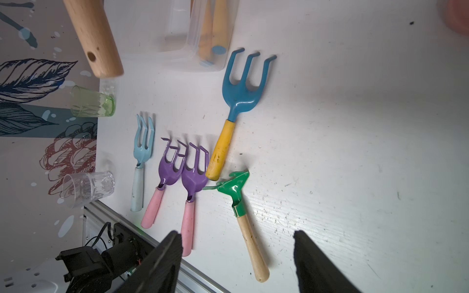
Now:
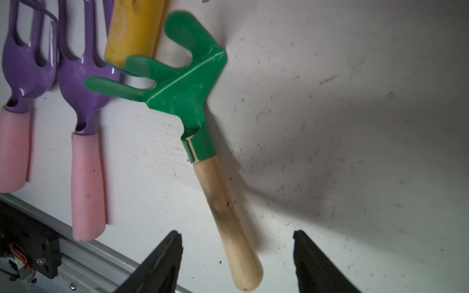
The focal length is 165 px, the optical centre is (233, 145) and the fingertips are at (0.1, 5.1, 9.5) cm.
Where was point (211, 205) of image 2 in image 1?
[244, 237]
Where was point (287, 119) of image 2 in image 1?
[274, 199]
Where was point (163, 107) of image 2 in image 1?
[223, 191]
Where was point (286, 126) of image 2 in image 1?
[274, 202]
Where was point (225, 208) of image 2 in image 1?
[250, 238]
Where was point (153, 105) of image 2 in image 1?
[220, 190]
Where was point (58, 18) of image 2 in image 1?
[184, 154]
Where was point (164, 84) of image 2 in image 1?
[224, 182]
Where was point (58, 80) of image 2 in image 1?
[181, 177]
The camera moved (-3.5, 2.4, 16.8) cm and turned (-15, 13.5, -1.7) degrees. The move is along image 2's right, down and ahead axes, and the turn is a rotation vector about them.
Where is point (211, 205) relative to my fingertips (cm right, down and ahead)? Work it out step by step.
In image 1: (244, 237)
Lens distortion: small, but non-square pixels can throw off triangulation
Depth ≈ 10.9 cm
Right of the camera ≈ -1.5 cm
Down from the camera ≈ 3.7 cm
From the fingertips = (right, down, depth) - fingertips = (-1.5, 3.7, 10.9) - (0.1, 5.1, 9.5) = (-1.6, -1.4, 1.4) cm
Would closing now pinch that exact spot? no
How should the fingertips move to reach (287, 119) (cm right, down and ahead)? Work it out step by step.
In image 1: (274, 199)
Lens distortion: small
Without the rotation = (274, 199) rotated by (15, -13.5, 1.7) degrees = (232, 154)
Shift in x = 232 - 287 = -55 px
Pixels from centre = 232 - 233 = -1 px
Depth = (focal length * move right - pixels from centre * move ahead) / shift = (165 * (-3.5) - (-1) * 16.8) / (-55) = (-577.5 - (-16.8)) / (-55) = -560.7 / (-55) = 10.2 cm
Right of the camera = (x - centre x) * depth / focal length = (287 - 233) * 10.2 / 165 = 3.3 cm
Down from the camera = (y - centre y) * depth / focal length = (119 - 145) * 10.2 / 165 = -1.6 cm
From the fingertips = (right, down, depth) - fingertips = (3.3, -1.6, 10.2) - (0.1, 5.1, 9.5) = (3.2, -6.7, 0.7) cm
Would closing now pinch that exact spot? no
